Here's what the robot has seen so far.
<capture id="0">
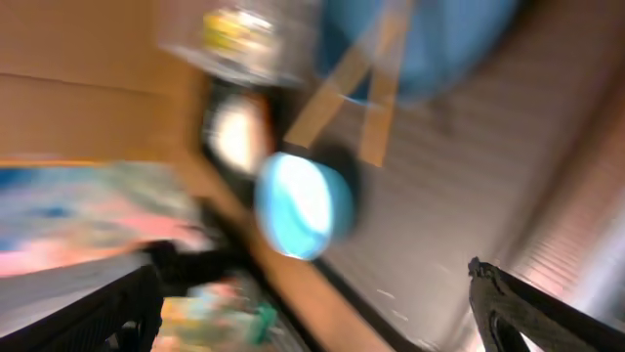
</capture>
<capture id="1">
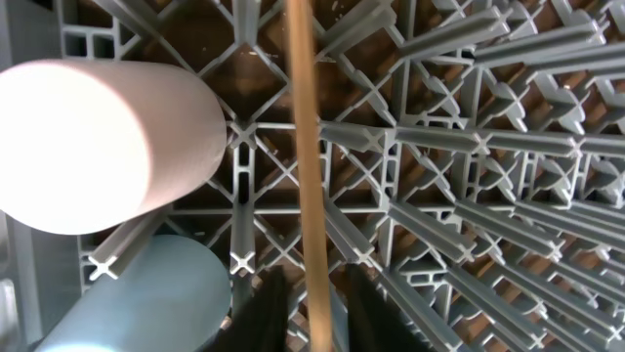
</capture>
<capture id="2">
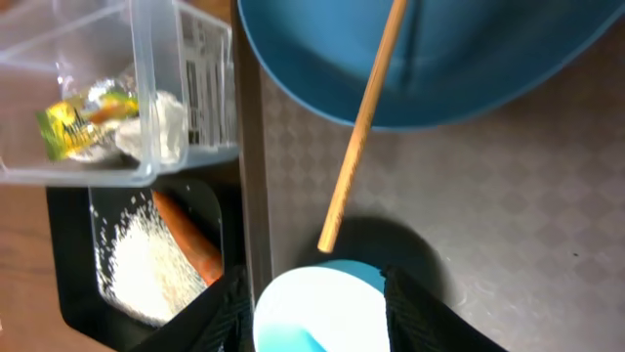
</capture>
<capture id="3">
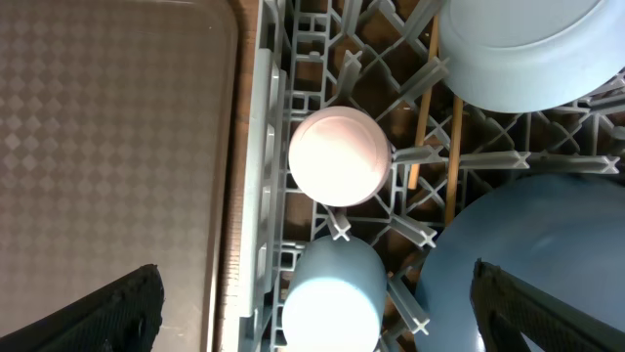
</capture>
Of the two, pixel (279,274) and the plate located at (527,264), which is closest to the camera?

plate located at (527,264)

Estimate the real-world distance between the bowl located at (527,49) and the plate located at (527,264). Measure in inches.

4.8

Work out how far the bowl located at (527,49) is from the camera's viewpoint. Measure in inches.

6.9

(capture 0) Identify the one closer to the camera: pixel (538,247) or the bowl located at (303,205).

pixel (538,247)

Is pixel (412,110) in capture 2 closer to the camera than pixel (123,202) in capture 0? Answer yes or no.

yes

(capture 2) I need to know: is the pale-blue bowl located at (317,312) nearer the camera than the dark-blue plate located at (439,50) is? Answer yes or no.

no

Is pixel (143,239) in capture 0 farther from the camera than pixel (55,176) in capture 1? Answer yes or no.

yes

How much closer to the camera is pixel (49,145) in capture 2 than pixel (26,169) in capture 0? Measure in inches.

19.7

